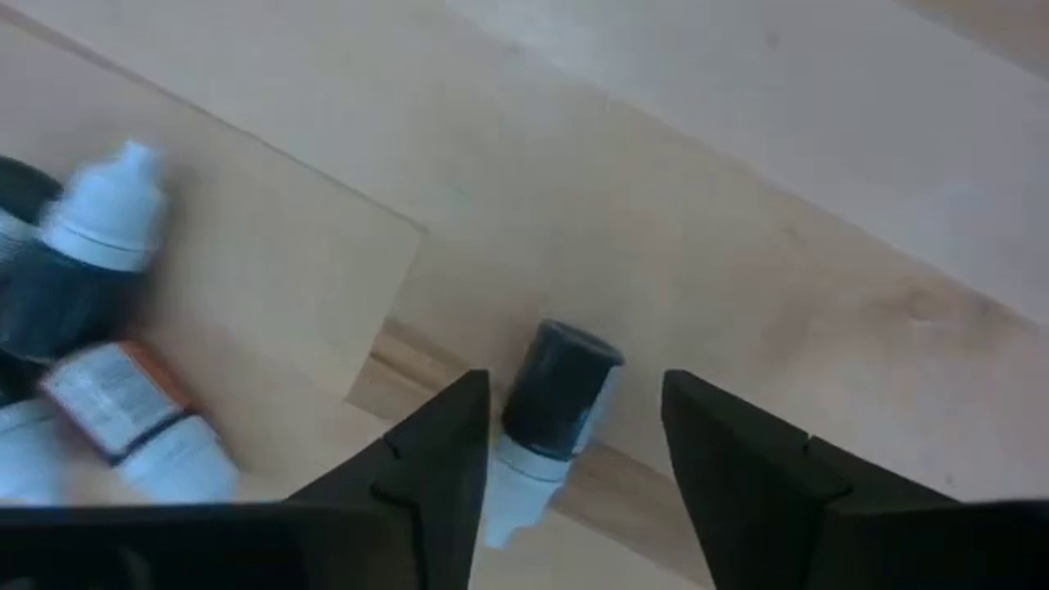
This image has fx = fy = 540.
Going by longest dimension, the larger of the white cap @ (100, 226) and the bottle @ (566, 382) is the bottle.
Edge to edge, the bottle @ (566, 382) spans 0.7 in.
